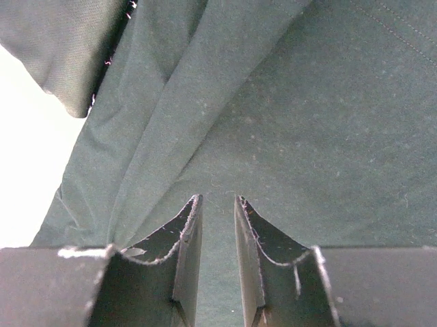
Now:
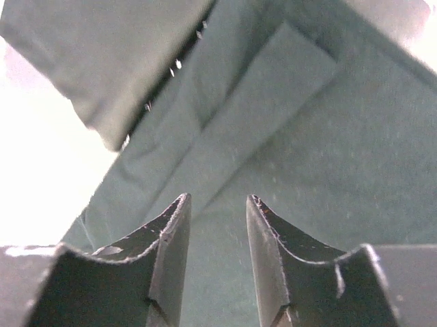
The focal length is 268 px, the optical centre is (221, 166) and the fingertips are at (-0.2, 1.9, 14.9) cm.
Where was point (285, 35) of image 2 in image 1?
out of view
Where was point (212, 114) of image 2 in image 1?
[175, 63]
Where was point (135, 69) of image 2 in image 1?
[81, 12]
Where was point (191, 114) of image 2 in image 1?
[151, 63]
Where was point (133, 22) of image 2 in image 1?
out of view
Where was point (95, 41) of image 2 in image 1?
out of view
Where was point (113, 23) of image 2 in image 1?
out of view
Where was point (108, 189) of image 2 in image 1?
[80, 161]
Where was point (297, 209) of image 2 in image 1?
[280, 169]
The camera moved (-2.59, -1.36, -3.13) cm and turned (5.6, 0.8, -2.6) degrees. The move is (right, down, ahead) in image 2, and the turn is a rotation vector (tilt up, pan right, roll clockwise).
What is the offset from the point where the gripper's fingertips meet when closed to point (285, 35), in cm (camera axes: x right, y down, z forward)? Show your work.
In image 1: out of view, so can't triangulate
Depth by eye ≈ 19.8 cm
Right of the camera = (x - centre x) × depth / focal length = (285 - 221) × 19.8 / 268 = 4.7 cm
Down from the camera = (y - centre y) × depth / focal length = (35 - 166) × 19.8 / 268 = -9.7 cm
Offset = (right, down, depth) - fingertips = (4.7, -9.7, 19.8) - (-0.2, 1.9, 14.9) = (4.9, -11.6, 4.9) cm
Between the fingers? no
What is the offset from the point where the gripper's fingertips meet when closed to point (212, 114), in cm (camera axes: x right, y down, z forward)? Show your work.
In image 1: (175, 63)
Lens distortion: small
Without the rotation = (175, 63) rotated by (-5.6, -0.8, 2.6) degrees = (177, 90)
Disparity in x = 177 - 212 = -35 px
Pixels from centre = 177 - 221 = -44 px
Depth = (focal length × move right - pixels from centre × move ahead) / disparity = (268 × (-2.59) - (-44) × (-3.13)) / (-35) = (-694.12 - 137.72) / (-35) = -831.84 / (-35) = 23.8 cm
Right of the camera = (x - centre x) × depth / focal length = (212 - 221) × 23.8 / 268 = -0.8 cm
Down from the camera = (y - centre y) × depth / focal length = (114 - 166) × 23.8 / 268 = -4.6 cm
Offset = (right, down, depth) - fingertips = (-0.8, -4.6, 23.8) - (-0.2, 1.9, 14.9) = (-0.6, -6.5, 8.9) cm
Between the fingers? no
